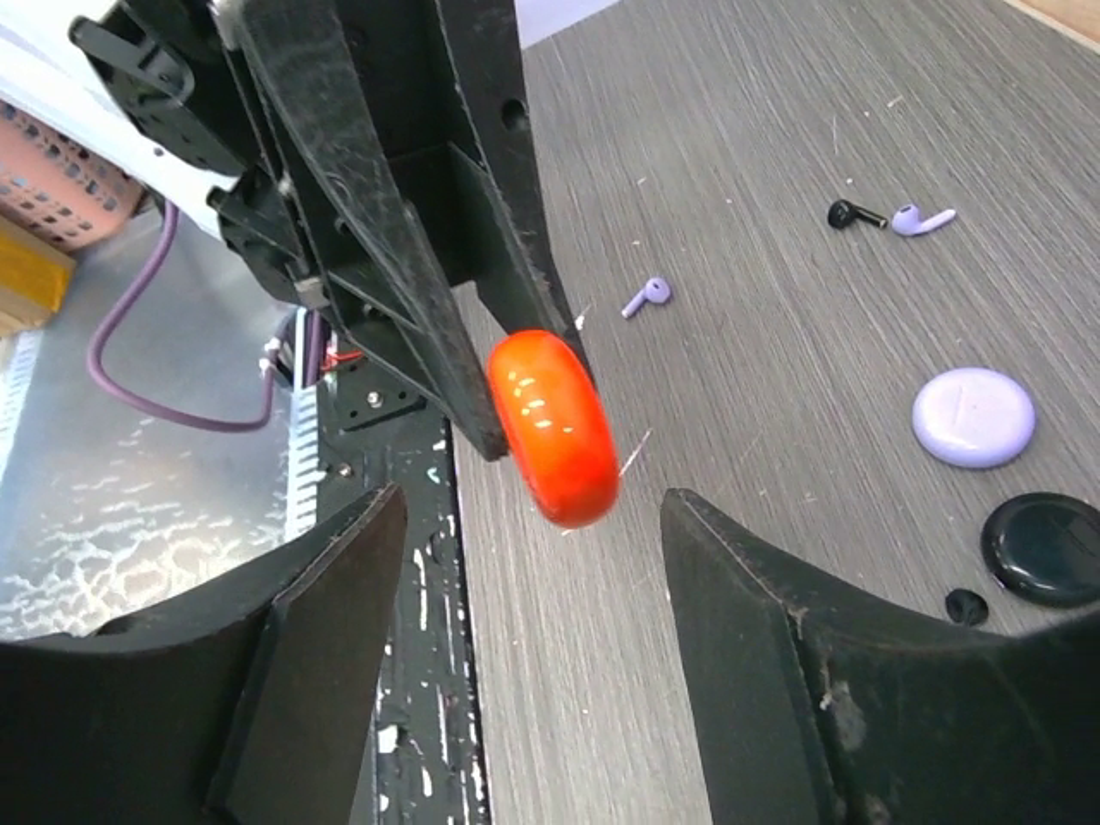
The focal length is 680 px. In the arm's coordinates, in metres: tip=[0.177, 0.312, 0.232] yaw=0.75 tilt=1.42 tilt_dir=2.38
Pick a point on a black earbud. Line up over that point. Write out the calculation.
Black earbud: pixel (846, 213)
Going straight down, the gripper lands at: (530, 500)
Error right in the picture ~ 0.121 m
Error up in the picture ~ 0.246 m
Picture right, in the arm's axes = (cos(yaw), sin(yaw)) = (cos(0.75), sin(0.75)) = (0.732, 0.682)
Picture up, in the arm's axes = (-sin(yaw), cos(yaw)) = (-0.682, 0.732)
Move = error right * picture right + error up * picture up = 0.121 * (0.732, 0.682) + 0.246 * (-0.682, 0.732) = (-0.079, 0.263) m
New position = tip + move = (0.177, 0.312) + (-0.079, 0.263) = (0.098, 0.575) m
Distance to move = sqrt((-0.079)**2 + 0.263**2) = 0.275 m
Already lined up (within 0.02 m)? 0.275 >= 0.02, so no
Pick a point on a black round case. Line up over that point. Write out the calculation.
Black round case: pixel (1049, 543)
Going straight down, the gripper lands at: (530, 500)
Error right in the picture ~ 0.155 m
Error up in the picture ~ 0.036 m, after correcting for the viewing angle (in raw pixels, the point is below the landing spot)
Picture right, in the arm's axes = (cos(yaw), sin(yaw)) = (cos(0.75), sin(0.75)) = (0.732, 0.682)
Picture up, in the arm's axes = (-sin(yaw), cos(yaw)) = (-0.682, 0.732)
Move = error right * picture right + error up * picture up = 0.155 * (0.732, 0.682) + 0.036 * (-0.682, 0.732) = (0.089, 0.132) m
New position = tip + move = (0.177, 0.312) + (0.089, 0.132) = (0.266, 0.444) m
Distance to move = sqrt(0.089**2 + 0.132**2) = 0.159 m
Already lined up (within 0.02 m)? 0.159 >= 0.02, so no
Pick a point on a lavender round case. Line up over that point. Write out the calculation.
Lavender round case: pixel (975, 418)
Going straight down, the gripper lands at: (530, 500)
Error right in the picture ~ 0.144 m
Error up in the picture ~ 0.096 m
Picture right, in the arm's axes = (cos(yaw), sin(yaw)) = (cos(0.75), sin(0.75)) = (0.732, 0.682)
Picture up, in the arm's axes = (-sin(yaw), cos(yaw)) = (-0.682, 0.732)
Move = error right * picture right + error up * picture up = 0.144 * (0.732, 0.682) + 0.096 * (-0.682, 0.732) = (0.040, 0.168) m
New position = tip + move = (0.177, 0.312) + (0.040, 0.168) = (0.217, 0.480) m
Distance to move = sqrt(0.040**2 + 0.168**2) = 0.173 m
Already lined up (within 0.02 m)? 0.173 >= 0.02, so no
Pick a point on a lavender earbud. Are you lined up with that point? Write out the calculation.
Lavender earbud: pixel (645, 298)
Going straight down, the gripper lands at: (530, 500)
Error right in the picture ~ -0.004 m
Error up in the picture ~ 0.223 m
Picture right, in the arm's axes = (cos(yaw), sin(yaw)) = (cos(0.75), sin(0.75)) = (0.732, 0.682)
Picture up, in the arm's axes = (-sin(yaw), cos(yaw)) = (-0.682, 0.732)
Move = error right * picture right + error up * picture up = -0.004 * (0.732, 0.682) + 0.223 * (-0.682, 0.732) = (-0.155, 0.161) m
New position = tip + move = (0.177, 0.312) + (-0.155, 0.161) = (0.022, 0.473) m
Distance to move = sqrt((-0.155)**2 + 0.161**2) = 0.223 m
Lined up (within 0.02 m)? 0.223 >= 0.02, so no
